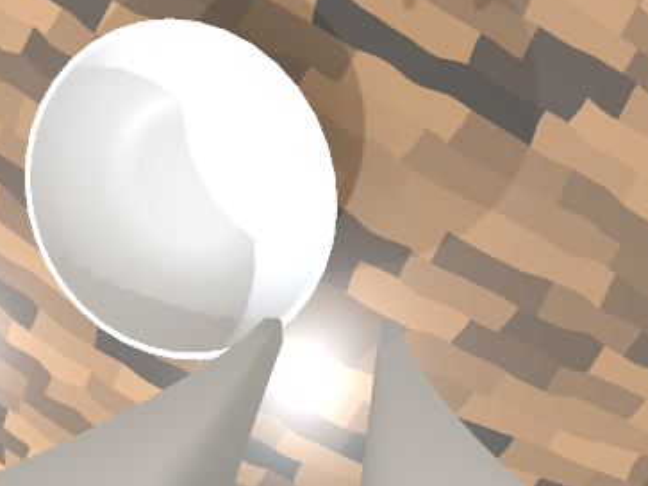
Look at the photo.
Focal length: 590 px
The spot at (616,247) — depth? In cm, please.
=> The camera is 24.9 centimetres from the spot at (616,247).
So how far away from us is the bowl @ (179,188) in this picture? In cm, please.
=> Roughly 26.4 centimetres.
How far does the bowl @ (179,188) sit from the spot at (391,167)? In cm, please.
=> 9.6 centimetres or so.
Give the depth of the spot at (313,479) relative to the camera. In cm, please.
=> It's 30.2 centimetres away.
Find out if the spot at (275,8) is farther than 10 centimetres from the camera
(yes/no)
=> yes
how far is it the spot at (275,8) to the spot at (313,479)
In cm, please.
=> Roughly 23.4 centimetres in a straight line.
